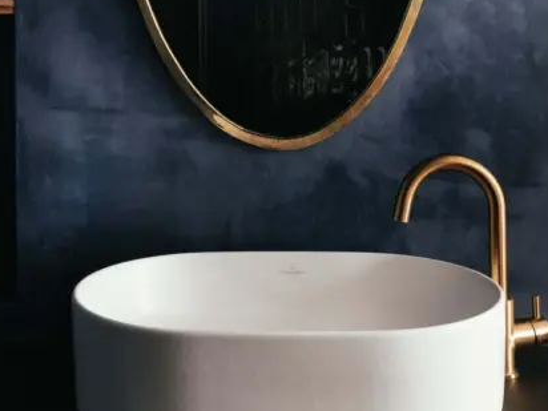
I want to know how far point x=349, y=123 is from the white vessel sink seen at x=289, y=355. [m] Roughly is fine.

0.5 meters.

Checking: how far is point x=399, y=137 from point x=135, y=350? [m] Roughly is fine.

0.6 meters.

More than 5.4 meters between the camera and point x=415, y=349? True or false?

False.

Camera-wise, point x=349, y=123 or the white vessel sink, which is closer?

The white vessel sink.

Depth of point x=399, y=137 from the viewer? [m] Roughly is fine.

2.6 meters.

